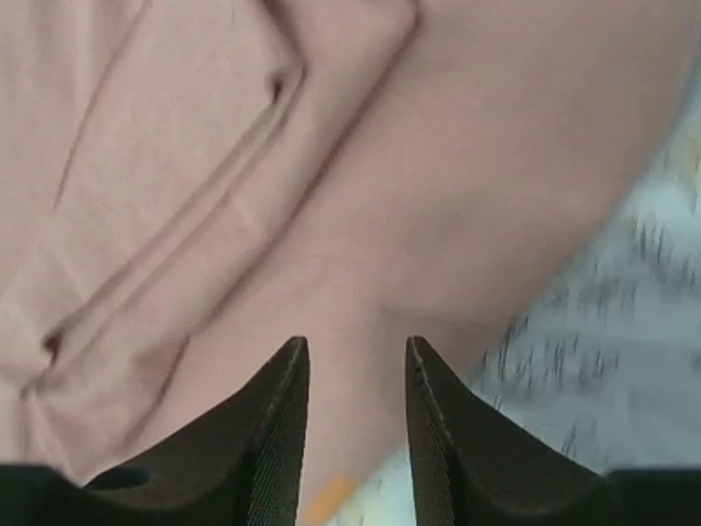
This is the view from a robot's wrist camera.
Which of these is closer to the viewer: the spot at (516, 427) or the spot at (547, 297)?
spot at (516, 427)
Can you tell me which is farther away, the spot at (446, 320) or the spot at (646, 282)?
spot at (446, 320)
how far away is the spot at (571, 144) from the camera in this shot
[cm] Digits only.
14.7
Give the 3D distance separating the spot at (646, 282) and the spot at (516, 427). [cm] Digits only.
6.6
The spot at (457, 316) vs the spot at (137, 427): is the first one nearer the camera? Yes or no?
Yes
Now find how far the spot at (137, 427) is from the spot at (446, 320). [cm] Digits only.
12.8
